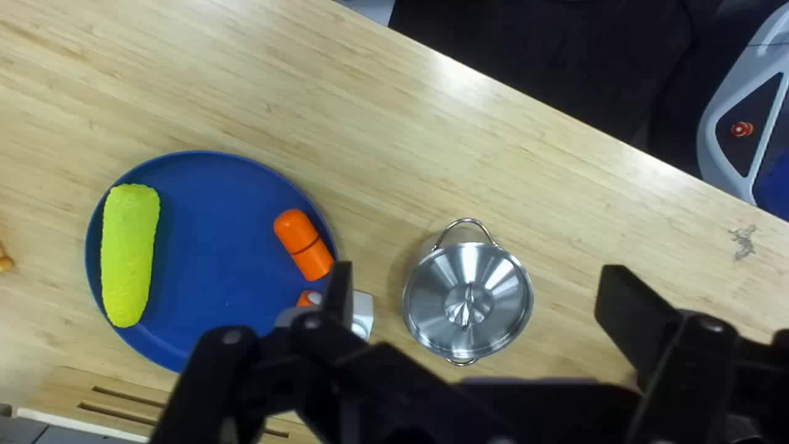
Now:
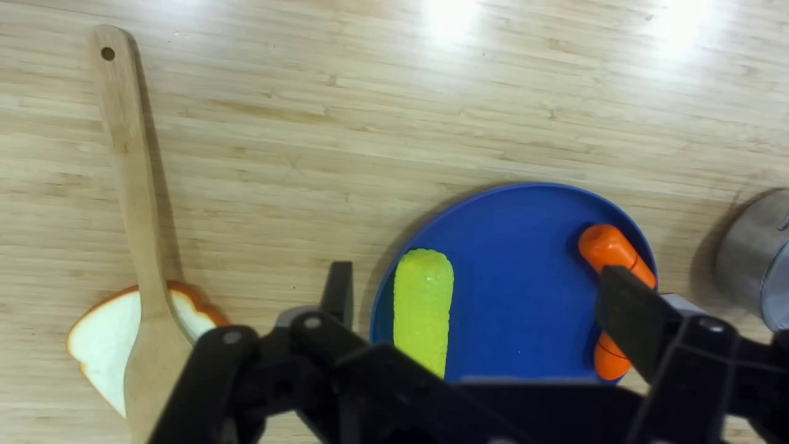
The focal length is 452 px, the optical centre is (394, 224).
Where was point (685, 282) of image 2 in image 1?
[382, 288]
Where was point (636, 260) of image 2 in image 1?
[313, 242]
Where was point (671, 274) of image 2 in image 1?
[370, 277]
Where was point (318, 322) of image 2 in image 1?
on the gripper
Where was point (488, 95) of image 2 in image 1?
[216, 77]
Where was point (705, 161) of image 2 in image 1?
[401, 185]
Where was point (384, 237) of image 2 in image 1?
[121, 168]
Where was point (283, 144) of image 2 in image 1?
[44, 67]
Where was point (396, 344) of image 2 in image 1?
[104, 257]
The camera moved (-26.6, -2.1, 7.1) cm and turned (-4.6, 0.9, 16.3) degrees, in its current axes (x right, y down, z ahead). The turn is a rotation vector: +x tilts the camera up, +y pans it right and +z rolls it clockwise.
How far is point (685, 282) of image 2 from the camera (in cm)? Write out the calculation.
Match in image 1: (382, 288)
Lens distortion: small
Corrected for the turn = (382, 288) rotated by (4.6, -0.9, -16.3) degrees = (388, 254)
Parallax in x = 388 - 685 = -297 px
Pixels from centre = 388 - 394 = -6 px
Depth = (focal length × move right - pixels from centre × move ahead) / parallax = (452 × (-26.6) - (-6) × 7.1) / (-297) = (-12023.2 - (-42.6)) / (-297) = -11980.6 / (-297) = 40.3 cm
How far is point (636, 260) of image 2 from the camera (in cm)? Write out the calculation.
Match in image 1: (313, 242)
Lens distortion: small
Corrected for the turn = (313, 242) rotated by (4.6, -0.9, -16.3) degrees = (309, 229)
Parallax in x = 309 - 636 = -327 px
Pixels from centre = 309 - 394 = -85 px
Depth = (focal length × move right - pixels from centre × move ahead) / parallax = (452 × (-26.6) - (-85) × 7.1) / (-327) = (-12023.2 - (-603.5)) / (-327) = -11419.7 / (-327) = 34.9 cm
